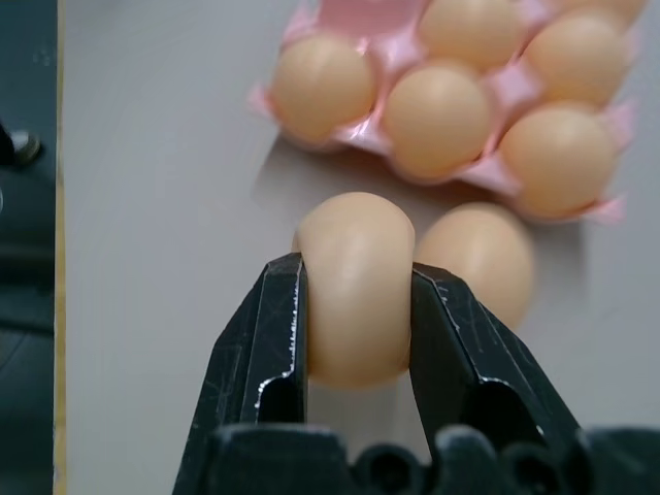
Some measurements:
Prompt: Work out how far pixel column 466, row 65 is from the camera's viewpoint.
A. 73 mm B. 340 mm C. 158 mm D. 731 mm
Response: C

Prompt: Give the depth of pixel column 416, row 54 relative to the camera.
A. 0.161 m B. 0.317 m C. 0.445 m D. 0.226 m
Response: A

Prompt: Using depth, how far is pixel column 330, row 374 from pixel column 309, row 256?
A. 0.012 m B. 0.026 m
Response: B

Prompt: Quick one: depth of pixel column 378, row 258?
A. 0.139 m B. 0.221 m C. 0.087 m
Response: C

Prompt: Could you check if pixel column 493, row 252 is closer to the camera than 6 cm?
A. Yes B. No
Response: B

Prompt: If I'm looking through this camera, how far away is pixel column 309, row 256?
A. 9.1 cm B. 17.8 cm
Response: A

